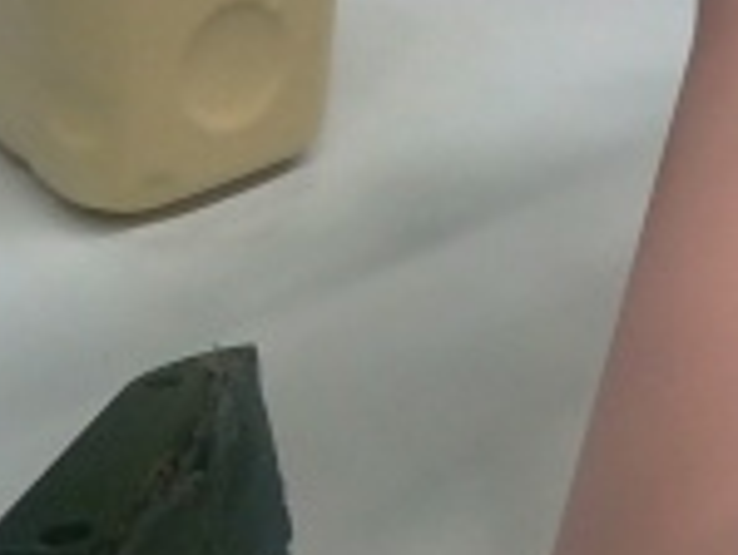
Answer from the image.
Which object lies further away from the lens, pixel (230, 71) or pixel (319, 136)? pixel (319, 136)
Which object lies further away from the lens, pixel (309, 111) or pixel (448, 463)? pixel (309, 111)
What's the as-the-crow-flies distance from pixel (448, 463) to pixel (81, 215) (cm)? 12.2
Has pixel (81, 215) got more than 10 cm of space between it and the camera? yes
Is pixel (339, 205) nearer than 44 cm to the camera or not? yes
Checking: how far is pixel (215, 106) from my camera right now (cm)? 28.0
